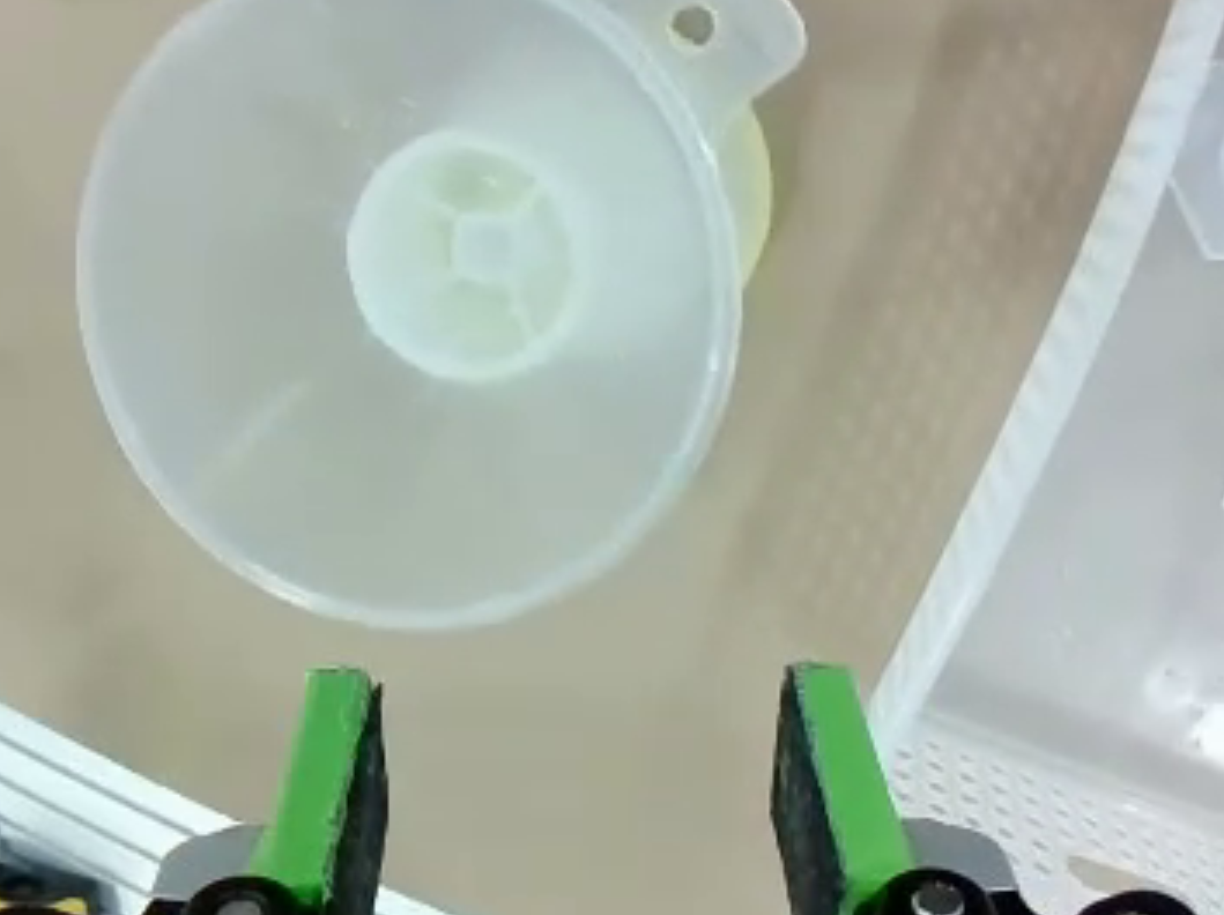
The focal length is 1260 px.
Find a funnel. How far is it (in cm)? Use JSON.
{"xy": [428, 279], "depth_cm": 22.7}
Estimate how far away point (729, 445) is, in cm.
39.6
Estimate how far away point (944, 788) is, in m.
0.369
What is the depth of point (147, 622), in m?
0.459
